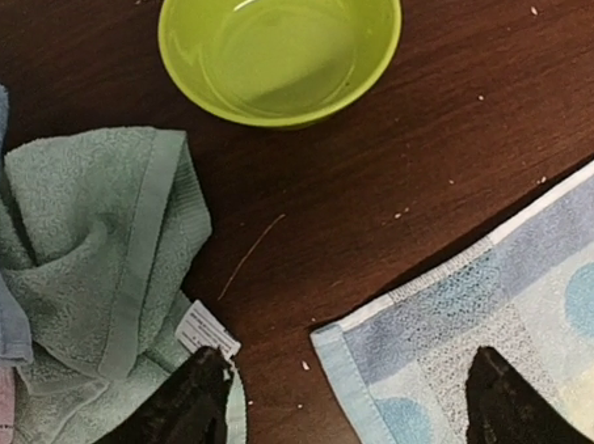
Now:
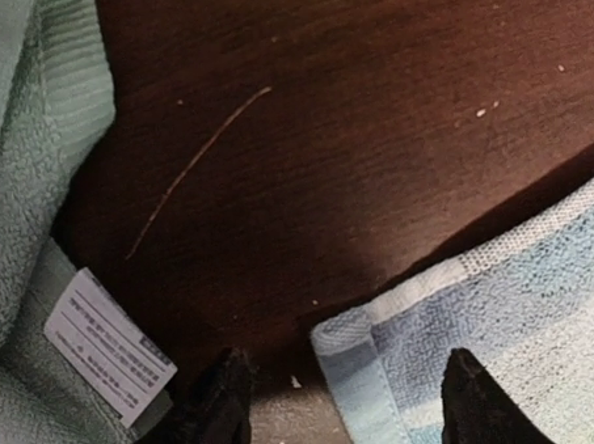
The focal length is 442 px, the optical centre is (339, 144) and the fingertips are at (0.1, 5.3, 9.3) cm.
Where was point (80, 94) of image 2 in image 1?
[195, 221]
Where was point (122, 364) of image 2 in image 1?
[214, 343]
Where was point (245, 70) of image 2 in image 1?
[272, 207]
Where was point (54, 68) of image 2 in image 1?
[182, 210]
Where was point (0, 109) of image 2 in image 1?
[157, 228]
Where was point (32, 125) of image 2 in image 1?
[173, 235]
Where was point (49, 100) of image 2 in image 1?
[181, 224]
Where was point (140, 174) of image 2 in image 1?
[225, 258]
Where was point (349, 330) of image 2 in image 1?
[331, 334]
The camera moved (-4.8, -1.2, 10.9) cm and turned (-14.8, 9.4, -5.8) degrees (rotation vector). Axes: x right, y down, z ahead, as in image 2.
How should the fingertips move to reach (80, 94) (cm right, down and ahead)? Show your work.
Same point in image 1: (195, 221)
Lens distortion: too large to triangulate
Depth by eye ≈ 8.5 cm
Right of the camera ≈ -5.7 cm
Down from the camera ≈ -1.1 cm
From the fingertips = (right, down, depth) - fingertips = (-5.7, -1.1, 8.5) - (0.1, 5.3, 9.3) = (-5.8, -6.4, -0.8) cm
Between the fingers? no
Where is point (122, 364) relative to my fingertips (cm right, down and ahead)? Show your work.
Same point in image 1: (214, 343)
Lens distortion: large, but it has little effect on this depth
Corrected for the turn = (214, 343) rotated by (14.8, -9.4, 5.8) degrees = (130, 209)
Disparity in y = 209 - 364 = -155 px
Pixels from centre = 209 - 144 = 65 px
Depth = (focal length · move down - pixels from centre · move ahead) / disparity = (442 · (-1.2) - 65 · 10.9) / (-155) = (-530.4 - 708.5) / (-155) = -1238.9 / (-155) = 8.0 cm
Right of the camera ≈ -4.7 cm
Down from the camera ≈ 4.8 cm
From the fingertips = (right, down, depth) - fingertips = (-4.7, 4.8, 8.0) - (0.1, 5.3, 9.3) = (-4.8, -0.5, -1.3) cm
Between the fingers? maybe
